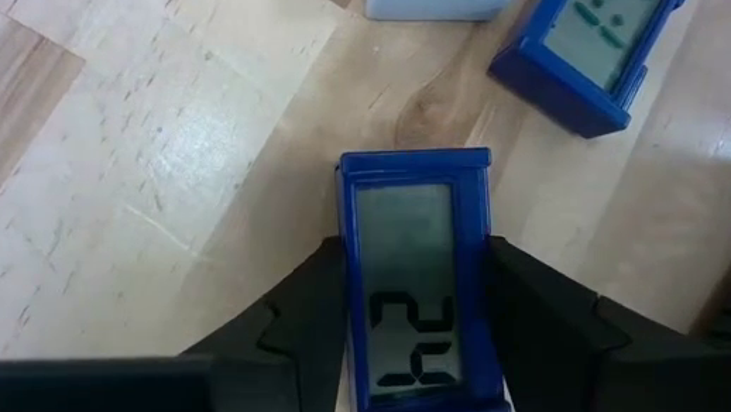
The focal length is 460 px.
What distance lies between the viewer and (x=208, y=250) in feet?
0.357

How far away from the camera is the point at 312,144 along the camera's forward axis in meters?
0.113

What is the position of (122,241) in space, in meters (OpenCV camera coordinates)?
(-0.055, 0.008, 0.106)

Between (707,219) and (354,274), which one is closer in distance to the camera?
(354,274)

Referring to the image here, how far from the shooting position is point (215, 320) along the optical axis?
0.109 metres

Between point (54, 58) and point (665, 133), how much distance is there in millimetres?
159

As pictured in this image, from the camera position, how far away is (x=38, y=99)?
0.104 m

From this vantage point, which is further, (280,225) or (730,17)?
(730,17)

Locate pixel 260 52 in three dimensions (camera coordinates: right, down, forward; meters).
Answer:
(-0.026, -0.037, 0.111)

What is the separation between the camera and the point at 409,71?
11.7cm

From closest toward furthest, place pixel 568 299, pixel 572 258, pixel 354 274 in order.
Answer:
1. pixel 568 299
2. pixel 354 274
3. pixel 572 258

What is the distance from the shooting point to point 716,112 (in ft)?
0.430

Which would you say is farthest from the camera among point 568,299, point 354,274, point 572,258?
point 572,258

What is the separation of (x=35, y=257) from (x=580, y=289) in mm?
112

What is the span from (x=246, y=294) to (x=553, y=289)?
68 millimetres

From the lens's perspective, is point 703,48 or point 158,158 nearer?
point 158,158

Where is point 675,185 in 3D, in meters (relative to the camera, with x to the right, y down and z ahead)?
(0.089, -0.006, 0.128)

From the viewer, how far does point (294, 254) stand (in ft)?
0.366

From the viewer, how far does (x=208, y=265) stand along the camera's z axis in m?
0.109

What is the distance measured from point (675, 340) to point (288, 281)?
60 mm

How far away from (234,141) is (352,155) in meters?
0.031

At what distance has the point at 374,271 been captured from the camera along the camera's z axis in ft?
0.323
